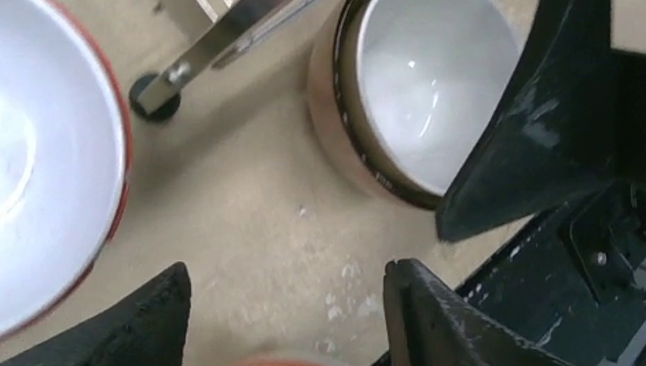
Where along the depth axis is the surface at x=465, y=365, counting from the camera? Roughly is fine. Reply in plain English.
8cm, roughly.
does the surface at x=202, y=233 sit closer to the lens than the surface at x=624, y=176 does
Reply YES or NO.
NO
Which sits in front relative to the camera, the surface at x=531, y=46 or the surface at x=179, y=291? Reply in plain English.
The surface at x=179, y=291, by the look of it.
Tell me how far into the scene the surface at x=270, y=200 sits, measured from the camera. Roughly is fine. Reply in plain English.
It's roughly 31cm from the lens.
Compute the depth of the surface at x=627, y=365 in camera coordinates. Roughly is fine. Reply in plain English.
The surface at x=627, y=365 sits about 45cm away.
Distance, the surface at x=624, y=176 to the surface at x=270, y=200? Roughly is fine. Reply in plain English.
Close to 17cm.
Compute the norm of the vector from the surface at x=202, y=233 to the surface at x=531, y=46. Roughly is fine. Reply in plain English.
It's about 18cm.
